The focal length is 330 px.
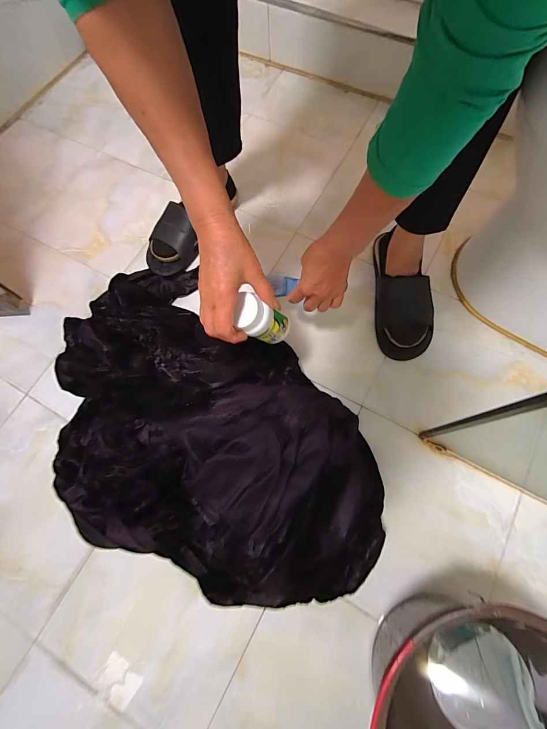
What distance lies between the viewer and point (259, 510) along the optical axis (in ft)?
1.592

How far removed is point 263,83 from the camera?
927 mm

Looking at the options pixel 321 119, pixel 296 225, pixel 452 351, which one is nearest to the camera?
pixel 452 351

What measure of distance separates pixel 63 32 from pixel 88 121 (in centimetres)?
26.4

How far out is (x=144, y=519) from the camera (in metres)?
0.531

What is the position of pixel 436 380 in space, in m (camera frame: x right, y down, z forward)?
(0.314, 0.031, 0.630)

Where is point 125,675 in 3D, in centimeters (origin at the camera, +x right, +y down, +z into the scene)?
(-22.6, 47.4, 50.0)

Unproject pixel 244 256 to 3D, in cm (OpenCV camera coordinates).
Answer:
(-3.3, -12.4, 37.9)

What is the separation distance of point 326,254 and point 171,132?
237 millimetres

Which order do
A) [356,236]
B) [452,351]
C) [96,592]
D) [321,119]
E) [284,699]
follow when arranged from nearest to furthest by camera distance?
[356,236]
[284,699]
[96,592]
[452,351]
[321,119]

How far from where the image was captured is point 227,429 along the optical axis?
1.678 ft

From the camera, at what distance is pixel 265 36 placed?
88.0 centimetres

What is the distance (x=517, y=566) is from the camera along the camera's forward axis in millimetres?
524

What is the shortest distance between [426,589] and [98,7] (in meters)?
0.786

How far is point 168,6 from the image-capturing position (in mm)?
297

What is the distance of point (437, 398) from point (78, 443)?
0.671 meters

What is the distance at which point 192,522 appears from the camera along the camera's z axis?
0.534 meters

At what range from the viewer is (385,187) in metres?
0.345

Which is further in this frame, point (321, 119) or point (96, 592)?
point (321, 119)

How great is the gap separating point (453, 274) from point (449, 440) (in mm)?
361

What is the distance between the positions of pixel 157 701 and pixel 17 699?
0.721ft

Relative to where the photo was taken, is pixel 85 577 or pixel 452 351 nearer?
pixel 85 577

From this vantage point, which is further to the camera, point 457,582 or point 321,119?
point 321,119
